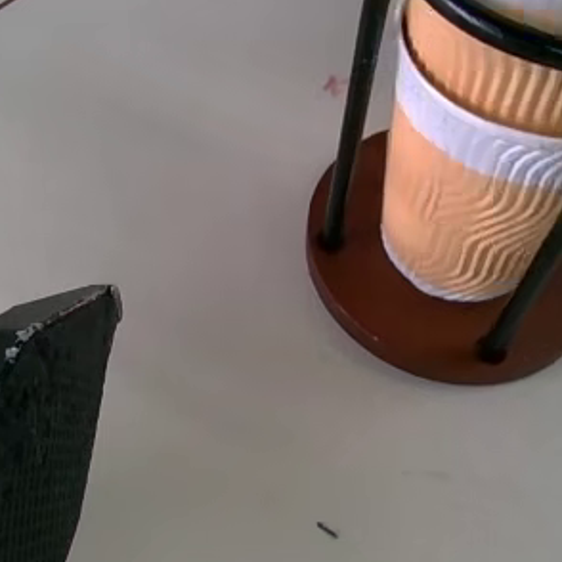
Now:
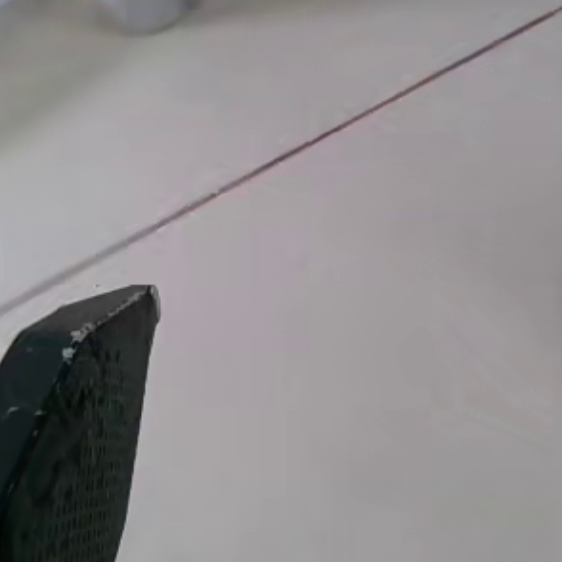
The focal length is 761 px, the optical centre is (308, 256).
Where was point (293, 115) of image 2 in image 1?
out of view
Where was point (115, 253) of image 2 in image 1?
out of view
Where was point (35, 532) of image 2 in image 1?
on the gripper
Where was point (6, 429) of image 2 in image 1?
on the gripper
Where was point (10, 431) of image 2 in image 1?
on the gripper
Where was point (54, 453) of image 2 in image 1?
on the gripper
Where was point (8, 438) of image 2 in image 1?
on the gripper
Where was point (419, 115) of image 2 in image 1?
out of view
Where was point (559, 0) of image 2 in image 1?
out of view
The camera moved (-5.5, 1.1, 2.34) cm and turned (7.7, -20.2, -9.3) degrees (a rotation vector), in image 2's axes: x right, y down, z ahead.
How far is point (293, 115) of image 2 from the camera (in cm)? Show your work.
Match in image 1: out of view, so can't triangulate
Depth ~ 31.5 cm
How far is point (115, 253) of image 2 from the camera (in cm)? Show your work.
Match in image 1: out of view, so can't triangulate
Depth ~ 27.5 cm
